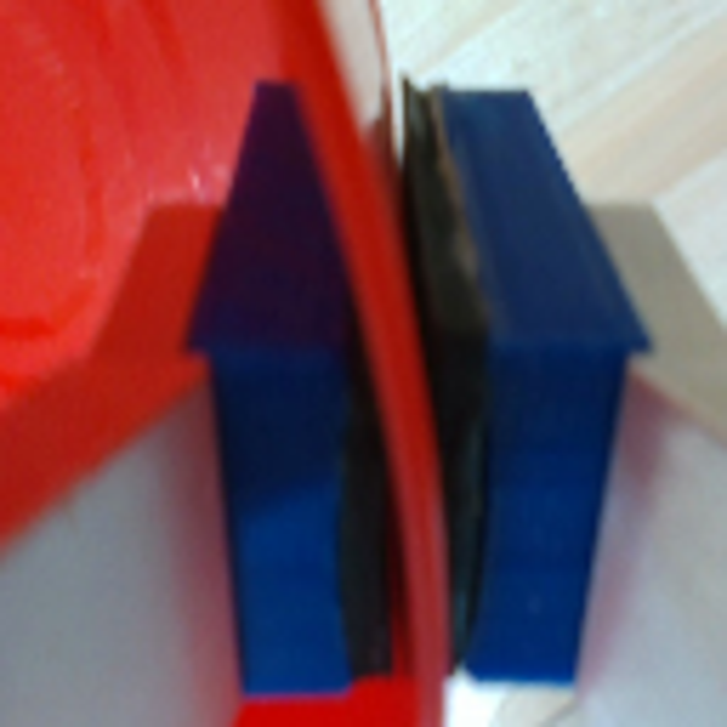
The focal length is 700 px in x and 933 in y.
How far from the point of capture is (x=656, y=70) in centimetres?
19.2

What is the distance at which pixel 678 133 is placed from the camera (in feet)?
0.653

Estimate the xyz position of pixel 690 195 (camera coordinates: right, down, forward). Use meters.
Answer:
(0.095, -0.036, 0.207)

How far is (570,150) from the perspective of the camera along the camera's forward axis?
197 mm

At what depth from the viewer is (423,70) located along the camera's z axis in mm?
185

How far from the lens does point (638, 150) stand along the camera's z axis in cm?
20.0

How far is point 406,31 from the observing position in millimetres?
180

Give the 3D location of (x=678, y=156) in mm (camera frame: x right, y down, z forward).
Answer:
(89, -44, 202)

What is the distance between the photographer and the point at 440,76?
186 millimetres

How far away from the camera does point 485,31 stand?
18.3 cm

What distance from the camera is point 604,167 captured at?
7.89 inches

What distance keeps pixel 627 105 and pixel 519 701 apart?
0.555 feet

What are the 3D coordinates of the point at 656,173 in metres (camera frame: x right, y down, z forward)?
(0.084, -0.040, 0.203)

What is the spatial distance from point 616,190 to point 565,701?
0.152 m
